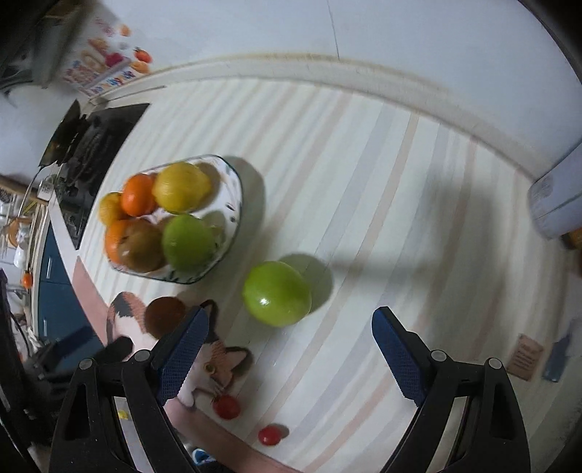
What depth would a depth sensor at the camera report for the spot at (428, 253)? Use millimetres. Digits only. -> 194
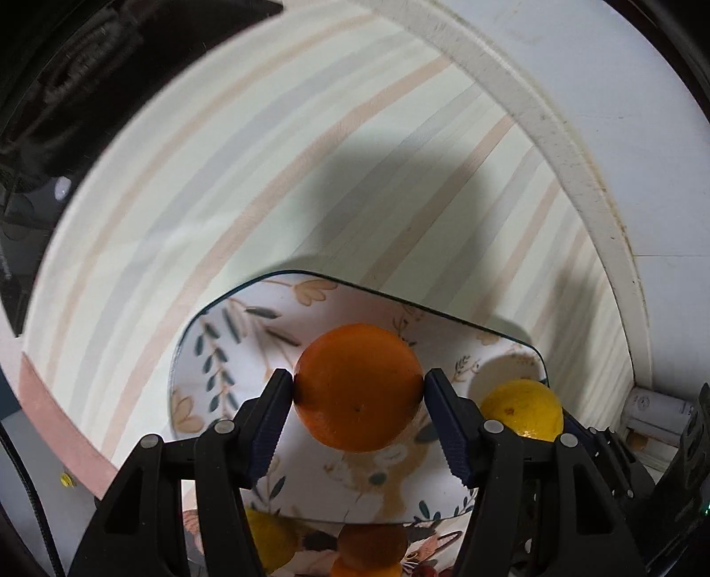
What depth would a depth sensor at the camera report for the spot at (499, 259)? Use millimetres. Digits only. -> 188
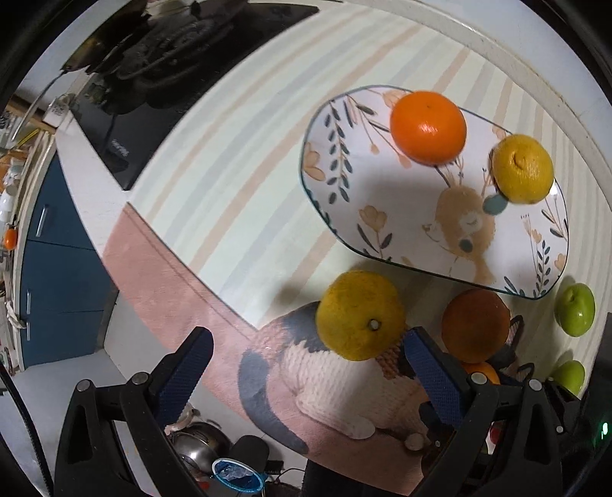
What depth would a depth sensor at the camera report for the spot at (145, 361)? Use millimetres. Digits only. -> 1052
